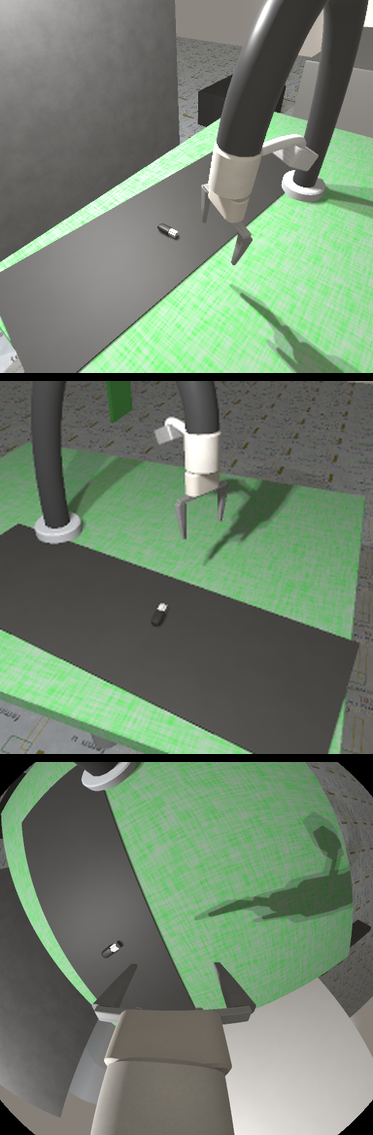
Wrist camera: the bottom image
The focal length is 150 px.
[INFO] d(the spot at (239, 863), the plug at (110, 950)): 242 millimeters
[INFO] depth separation the spot at (140, 860) to the plug at (110, 950): 53 millimeters
[INFO] the spot at (142, 909) compared to the spot at (239, 863), nearer: The spot at (239, 863)
[INFO] depth to the spot at (322, 957): 245 millimeters
[INFO] distance from camera to the spot at (125, 866): 178 millimeters
[INFO] farthest of the spot at (183, 865) and the spot at (168, 912): The spot at (168, 912)
